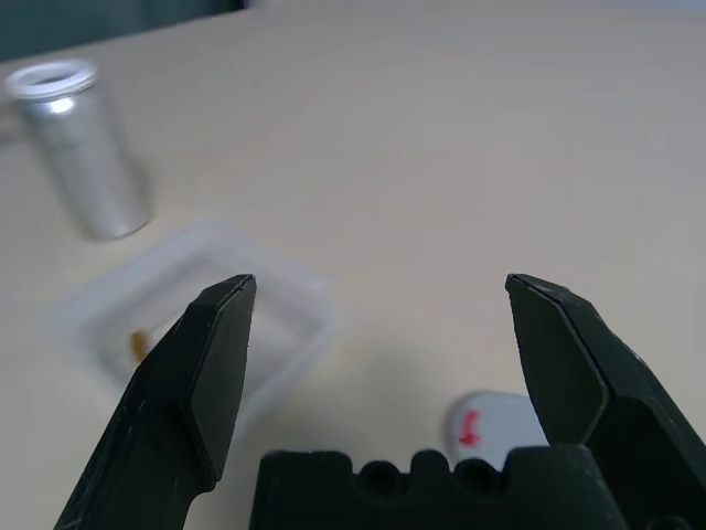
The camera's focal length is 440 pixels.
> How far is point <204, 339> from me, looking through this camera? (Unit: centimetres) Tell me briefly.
8.5 centimetres from the camera.
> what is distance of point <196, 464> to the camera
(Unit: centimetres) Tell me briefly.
Roughly 8.1 centimetres from the viewpoint.
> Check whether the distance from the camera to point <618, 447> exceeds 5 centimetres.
Yes.
